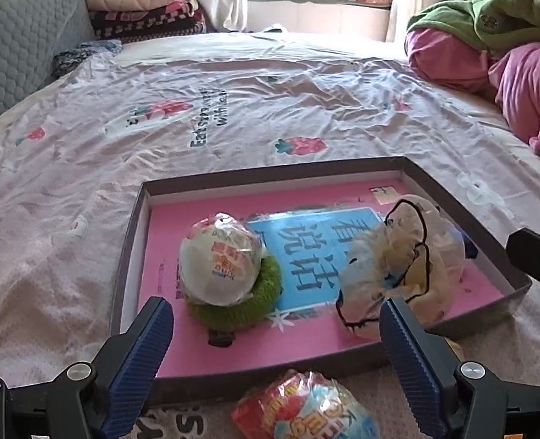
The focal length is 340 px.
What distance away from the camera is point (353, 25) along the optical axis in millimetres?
2592

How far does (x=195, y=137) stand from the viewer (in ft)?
1.590

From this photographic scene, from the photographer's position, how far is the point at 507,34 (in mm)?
615

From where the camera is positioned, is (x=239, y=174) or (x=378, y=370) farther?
(x=239, y=174)

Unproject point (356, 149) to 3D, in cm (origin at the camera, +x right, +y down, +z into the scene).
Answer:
(12.5, -10.1, 47.4)

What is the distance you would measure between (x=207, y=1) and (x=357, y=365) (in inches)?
102.33

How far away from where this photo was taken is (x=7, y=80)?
723 millimetres

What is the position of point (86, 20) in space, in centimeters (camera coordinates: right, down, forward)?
(-94.7, -100.2, 133.2)

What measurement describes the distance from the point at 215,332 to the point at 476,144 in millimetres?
501

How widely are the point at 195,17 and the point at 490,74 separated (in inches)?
63.81

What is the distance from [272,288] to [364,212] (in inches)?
6.04

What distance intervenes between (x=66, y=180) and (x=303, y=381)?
14.66 inches

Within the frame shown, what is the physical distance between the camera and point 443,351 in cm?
8.0

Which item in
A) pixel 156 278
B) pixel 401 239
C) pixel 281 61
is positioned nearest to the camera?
pixel 401 239

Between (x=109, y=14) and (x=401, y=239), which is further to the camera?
(x=109, y=14)

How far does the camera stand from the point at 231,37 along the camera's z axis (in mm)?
1379

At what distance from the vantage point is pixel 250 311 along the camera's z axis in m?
0.220

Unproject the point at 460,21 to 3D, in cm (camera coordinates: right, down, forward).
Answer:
(56.7, -59.0, 77.1)

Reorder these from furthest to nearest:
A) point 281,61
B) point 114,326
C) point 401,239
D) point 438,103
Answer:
point 281,61 > point 438,103 > point 401,239 > point 114,326

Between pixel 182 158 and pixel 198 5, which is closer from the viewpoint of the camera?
pixel 182 158

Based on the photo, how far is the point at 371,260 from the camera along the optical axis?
0.234 metres

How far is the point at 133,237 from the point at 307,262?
151 millimetres

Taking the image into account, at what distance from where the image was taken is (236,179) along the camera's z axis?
358 mm
